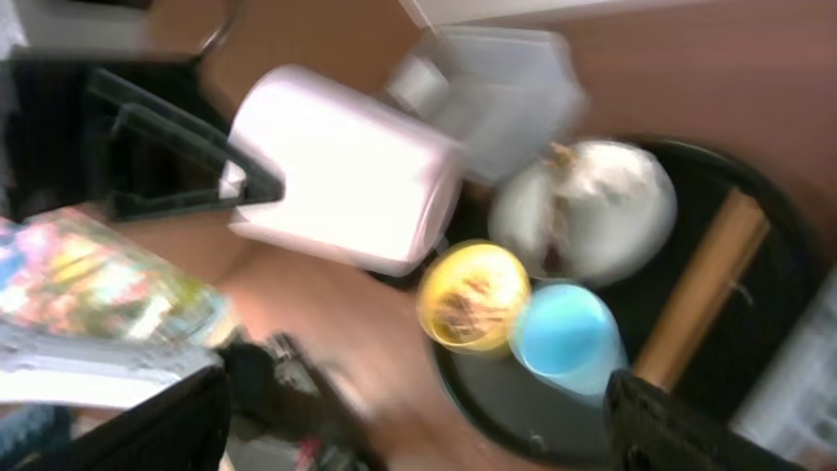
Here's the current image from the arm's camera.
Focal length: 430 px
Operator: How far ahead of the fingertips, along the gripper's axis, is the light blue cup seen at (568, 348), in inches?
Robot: 7.6 in
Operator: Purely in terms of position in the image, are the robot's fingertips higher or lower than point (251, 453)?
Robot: Higher
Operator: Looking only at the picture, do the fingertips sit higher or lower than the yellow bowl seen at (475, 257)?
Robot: Lower
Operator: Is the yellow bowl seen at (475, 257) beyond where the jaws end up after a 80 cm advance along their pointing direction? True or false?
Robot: False
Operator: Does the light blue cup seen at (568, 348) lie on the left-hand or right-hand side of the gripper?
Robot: Right
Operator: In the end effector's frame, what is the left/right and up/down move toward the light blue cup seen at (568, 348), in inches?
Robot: 4.7 in right, 5.8 in down
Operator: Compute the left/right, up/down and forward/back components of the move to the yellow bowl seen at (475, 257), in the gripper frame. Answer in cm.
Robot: 6.8 cm right, 16.0 cm down, 37.1 cm forward
